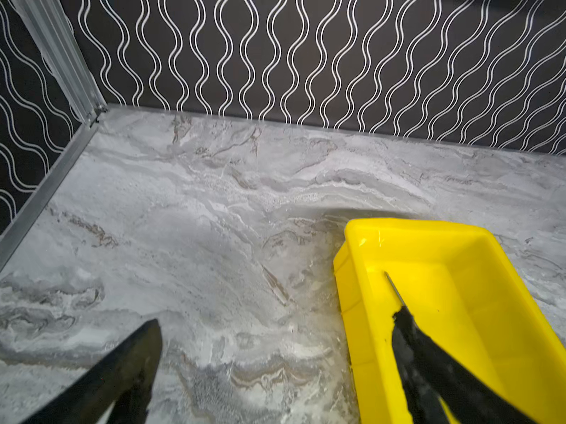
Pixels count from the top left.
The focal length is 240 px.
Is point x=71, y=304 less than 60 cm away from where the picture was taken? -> Yes.
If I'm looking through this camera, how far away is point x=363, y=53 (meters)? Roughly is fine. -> 0.41 m.
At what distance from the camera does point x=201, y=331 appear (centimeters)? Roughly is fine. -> 25 cm.
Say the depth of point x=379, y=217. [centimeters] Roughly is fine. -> 37 cm.
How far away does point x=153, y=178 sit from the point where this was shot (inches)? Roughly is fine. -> 14 in.
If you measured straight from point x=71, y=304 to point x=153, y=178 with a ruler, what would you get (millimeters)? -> 173 mm.
